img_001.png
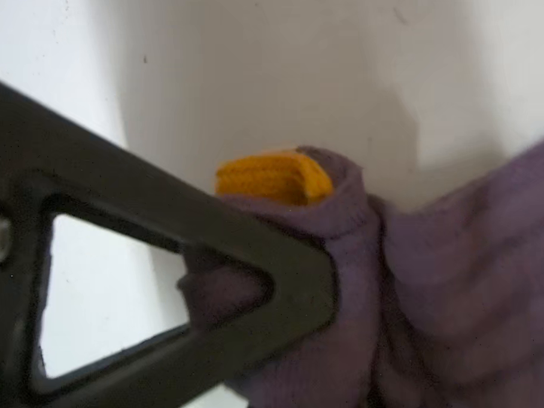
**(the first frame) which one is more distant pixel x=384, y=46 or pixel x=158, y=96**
Pixel x=158, y=96.

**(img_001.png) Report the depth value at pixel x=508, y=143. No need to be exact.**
9 centimeters.

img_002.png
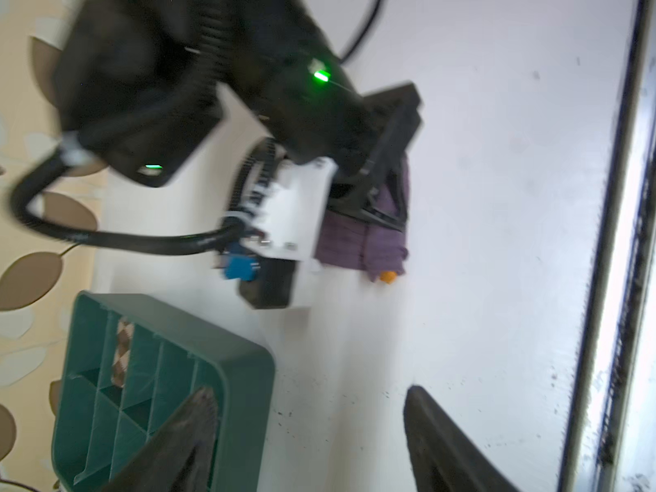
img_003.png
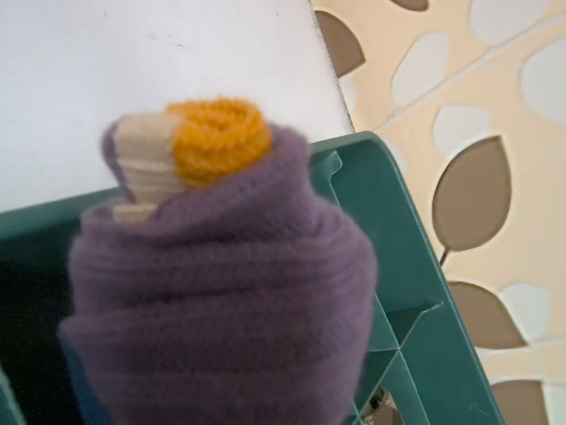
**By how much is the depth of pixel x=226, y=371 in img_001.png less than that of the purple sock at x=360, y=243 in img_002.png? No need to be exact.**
19 centimeters.

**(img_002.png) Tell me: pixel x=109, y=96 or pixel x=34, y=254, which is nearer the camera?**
Pixel x=109, y=96.

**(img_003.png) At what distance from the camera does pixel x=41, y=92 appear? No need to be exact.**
17 centimeters.

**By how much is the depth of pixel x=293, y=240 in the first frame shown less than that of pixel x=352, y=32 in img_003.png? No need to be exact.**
39 centimeters.

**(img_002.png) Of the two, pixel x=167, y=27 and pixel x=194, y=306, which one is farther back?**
Pixel x=194, y=306.

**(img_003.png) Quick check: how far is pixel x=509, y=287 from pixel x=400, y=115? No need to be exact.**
21 centimeters.

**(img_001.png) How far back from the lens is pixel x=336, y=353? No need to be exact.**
9 centimeters.

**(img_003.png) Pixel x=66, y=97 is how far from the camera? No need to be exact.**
18 centimeters.

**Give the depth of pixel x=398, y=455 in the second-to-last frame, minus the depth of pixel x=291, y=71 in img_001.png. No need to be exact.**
13 centimeters.

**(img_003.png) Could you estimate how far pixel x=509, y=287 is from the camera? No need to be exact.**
40 centimeters.

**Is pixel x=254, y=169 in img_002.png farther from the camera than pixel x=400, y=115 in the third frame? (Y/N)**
N.

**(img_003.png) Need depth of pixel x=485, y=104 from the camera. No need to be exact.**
41 centimeters.

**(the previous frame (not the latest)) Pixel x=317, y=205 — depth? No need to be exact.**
16 centimeters.

